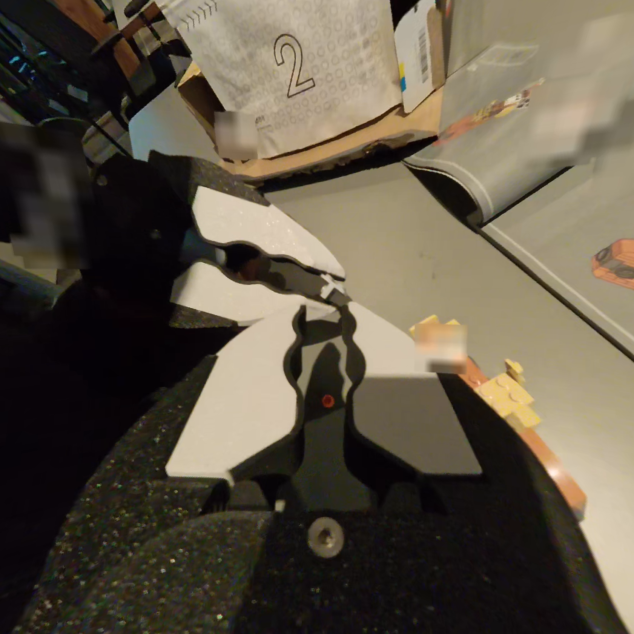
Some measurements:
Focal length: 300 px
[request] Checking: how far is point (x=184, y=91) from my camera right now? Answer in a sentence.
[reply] That's 33.5 centimetres.
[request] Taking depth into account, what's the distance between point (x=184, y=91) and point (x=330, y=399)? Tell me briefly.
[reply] Around 35.6 centimetres.
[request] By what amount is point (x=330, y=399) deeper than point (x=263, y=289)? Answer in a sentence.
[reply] I'd say 3.0 centimetres.
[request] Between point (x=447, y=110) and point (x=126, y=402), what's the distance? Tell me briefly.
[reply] Estimated: 35.8 centimetres.
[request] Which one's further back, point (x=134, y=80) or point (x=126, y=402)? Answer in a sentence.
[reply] My answer is point (x=134, y=80).
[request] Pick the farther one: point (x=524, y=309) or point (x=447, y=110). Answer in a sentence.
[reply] Point (x=447, y=110) is deeper.
